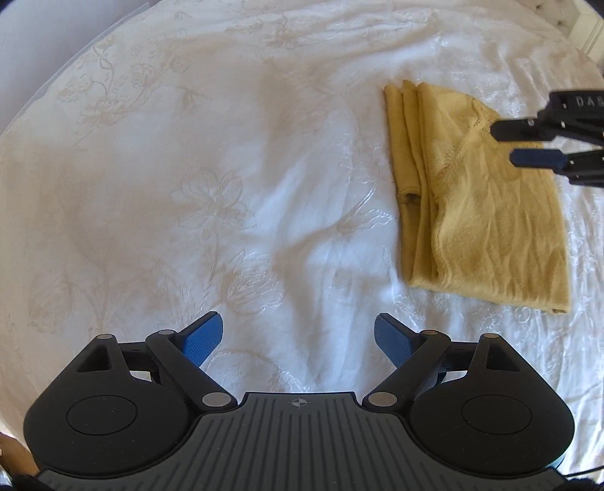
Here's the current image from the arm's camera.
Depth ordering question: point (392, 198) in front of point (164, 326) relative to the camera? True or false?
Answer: false
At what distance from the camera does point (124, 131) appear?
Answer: 231mm
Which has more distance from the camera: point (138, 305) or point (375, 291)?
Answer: point (375, 291)
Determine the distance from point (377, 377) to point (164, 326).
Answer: 151mm
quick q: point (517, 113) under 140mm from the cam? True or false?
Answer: false
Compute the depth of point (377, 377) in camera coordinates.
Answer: 180mm
